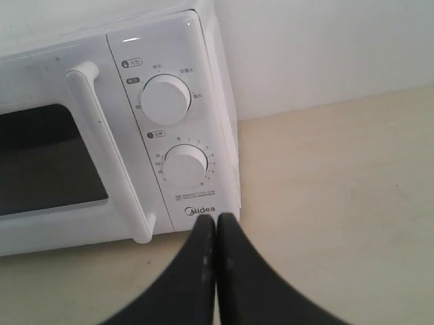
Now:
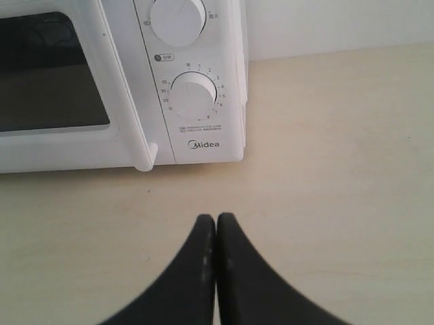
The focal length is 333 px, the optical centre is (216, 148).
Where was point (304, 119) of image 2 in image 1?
[296, 175]
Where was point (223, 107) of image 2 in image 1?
[215, 173]
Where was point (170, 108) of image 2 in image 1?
[165, 179]
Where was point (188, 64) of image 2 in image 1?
[178, 138]
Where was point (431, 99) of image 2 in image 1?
[413, 145]
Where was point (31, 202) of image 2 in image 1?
[32, 284]
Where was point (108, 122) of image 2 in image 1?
[106, 197]
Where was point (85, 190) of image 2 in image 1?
[86, 267]
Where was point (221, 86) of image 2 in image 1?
[211, 155]
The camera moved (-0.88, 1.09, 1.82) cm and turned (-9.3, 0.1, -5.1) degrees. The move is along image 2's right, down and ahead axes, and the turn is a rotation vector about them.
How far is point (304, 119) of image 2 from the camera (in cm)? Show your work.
In image 1: (296, 175)
Lens distortion: small
Corrected for the turn = (296, 175) rotated by (9.3, -0.1, 5.1) degrees = (295, 128)
Shift in x = 295 − 304 = -9 px, too small to triangulate
Estimated depth ≈ 47.2 cm
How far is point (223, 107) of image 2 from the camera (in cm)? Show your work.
In image 1: (215, 173)
Lens distortion: small
Corrected for the turn = (215, 173) rotated by (9.3, -0.1, 5.1) degrees = (215, 119)
Shift in y = 119 − 107 = 12 px
Pixels from centre = 119 − 148 = -29 px
Depth = (focal length × move down − pixels from centre × move ahead) / shift = (333 × 1.09 − (-29) × 1.82) / 12 = (362.97 − (-52.78)) / 12 = 415.75 / 12 = 34.6 cm
